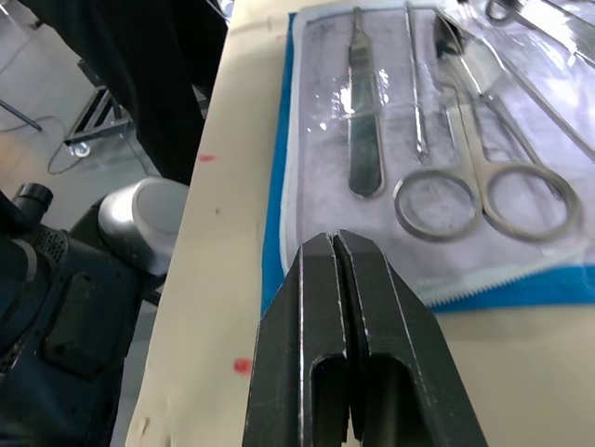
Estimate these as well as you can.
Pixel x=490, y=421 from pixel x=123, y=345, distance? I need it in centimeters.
25.5 cm
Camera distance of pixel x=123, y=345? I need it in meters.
0.260 m
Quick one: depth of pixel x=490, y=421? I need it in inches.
2.9 in
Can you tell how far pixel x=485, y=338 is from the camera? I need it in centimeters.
8.1 cm
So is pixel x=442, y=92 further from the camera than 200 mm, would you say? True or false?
false
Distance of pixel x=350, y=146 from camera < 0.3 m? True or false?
true
